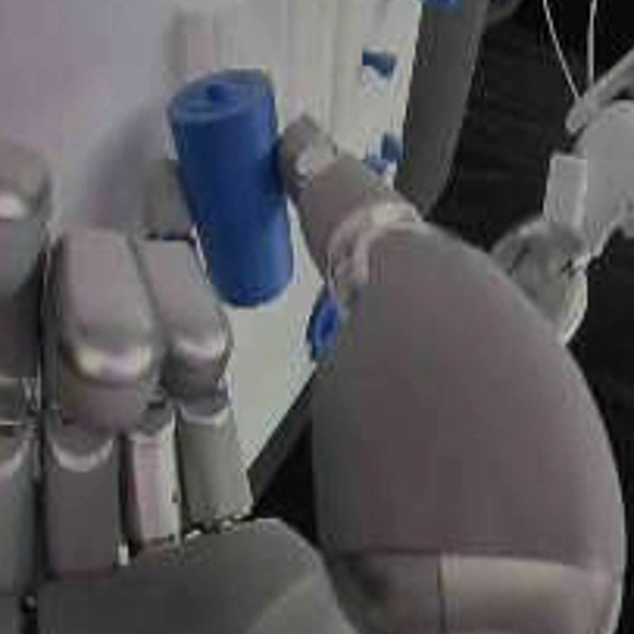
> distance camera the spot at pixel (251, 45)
0.147 m
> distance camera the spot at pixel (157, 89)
0.127 m
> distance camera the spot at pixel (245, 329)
0.255 m
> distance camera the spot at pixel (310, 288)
0.332 m
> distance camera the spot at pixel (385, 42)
0.261 m
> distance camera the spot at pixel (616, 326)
1.127 m
